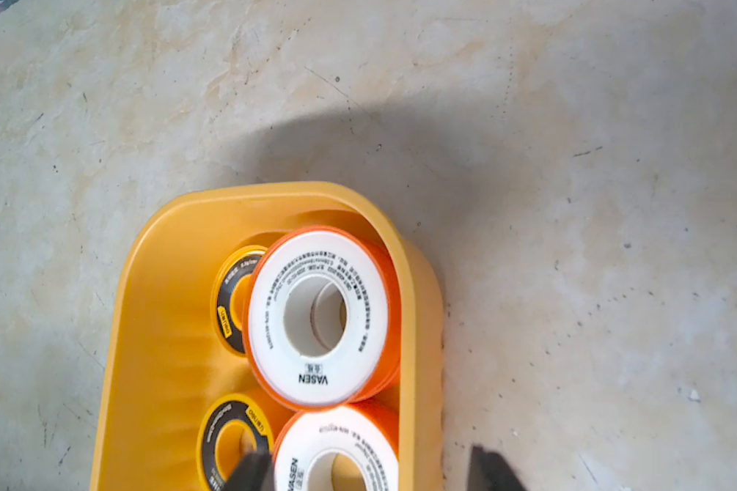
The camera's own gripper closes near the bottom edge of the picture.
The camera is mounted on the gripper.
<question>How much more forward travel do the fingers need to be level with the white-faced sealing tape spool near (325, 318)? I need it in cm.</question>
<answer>Estimated 10.9 cm.</answer>
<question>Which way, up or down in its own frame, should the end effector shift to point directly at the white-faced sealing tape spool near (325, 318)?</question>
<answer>In the gripper's own frame, pointing straight at the white-faced sealing tape spool near (325, 318) requires the gripper to move down.</answer>
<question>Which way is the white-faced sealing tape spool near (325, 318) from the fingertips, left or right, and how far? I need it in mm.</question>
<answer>12 mm to the left to line up with the white-faced sealing tape spool near (325, 318).</answer>
